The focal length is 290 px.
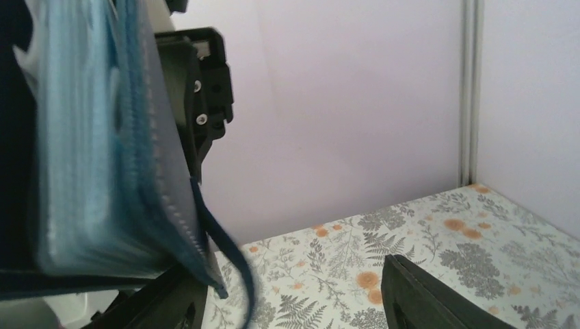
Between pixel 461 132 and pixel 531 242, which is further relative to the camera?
pixel 461 132

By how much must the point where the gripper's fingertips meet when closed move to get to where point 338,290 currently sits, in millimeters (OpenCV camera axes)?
(83, 190, 435)

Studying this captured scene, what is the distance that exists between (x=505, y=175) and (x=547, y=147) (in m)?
0.13

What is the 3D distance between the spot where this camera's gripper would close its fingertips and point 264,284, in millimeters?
531

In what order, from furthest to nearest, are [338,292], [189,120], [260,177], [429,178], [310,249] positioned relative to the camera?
[429,178] → [260,177] → [310,249] → [338,292] → [189,120]

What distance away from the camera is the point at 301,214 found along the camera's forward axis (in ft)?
2.48

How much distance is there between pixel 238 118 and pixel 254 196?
0.20 m

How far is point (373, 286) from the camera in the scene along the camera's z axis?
0.53 meters

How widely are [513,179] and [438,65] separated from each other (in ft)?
0.98

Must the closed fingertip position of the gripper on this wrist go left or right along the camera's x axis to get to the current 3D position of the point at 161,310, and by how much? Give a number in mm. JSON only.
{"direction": "left", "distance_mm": 33}

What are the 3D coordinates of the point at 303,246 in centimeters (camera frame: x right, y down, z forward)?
(2.7, 17.8, 66.3)

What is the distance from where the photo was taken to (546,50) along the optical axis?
0.49 meters

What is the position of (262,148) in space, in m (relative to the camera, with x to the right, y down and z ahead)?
(-0.067, -0.043, 0.676)

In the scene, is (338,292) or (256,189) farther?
(256,189)

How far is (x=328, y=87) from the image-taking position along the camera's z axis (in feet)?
2.11

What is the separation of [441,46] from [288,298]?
0.61 metres

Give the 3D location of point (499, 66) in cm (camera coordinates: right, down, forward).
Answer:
(42.7, -20.5, 59.6)

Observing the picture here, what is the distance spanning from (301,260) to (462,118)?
20.12 inches

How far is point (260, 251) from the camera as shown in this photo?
0.68 m

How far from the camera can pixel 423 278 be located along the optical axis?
74 millimetres

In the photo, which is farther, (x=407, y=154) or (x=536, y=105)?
(x=407, y=154)

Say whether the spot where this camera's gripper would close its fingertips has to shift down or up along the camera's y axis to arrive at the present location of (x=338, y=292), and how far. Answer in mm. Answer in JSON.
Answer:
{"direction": "down", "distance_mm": 192}

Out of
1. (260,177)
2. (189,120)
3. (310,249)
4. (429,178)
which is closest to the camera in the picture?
(189,120)

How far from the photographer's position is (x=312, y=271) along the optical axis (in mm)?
588

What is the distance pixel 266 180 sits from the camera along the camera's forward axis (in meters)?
0.71

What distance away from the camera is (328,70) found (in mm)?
629

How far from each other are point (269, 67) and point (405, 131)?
0.35m
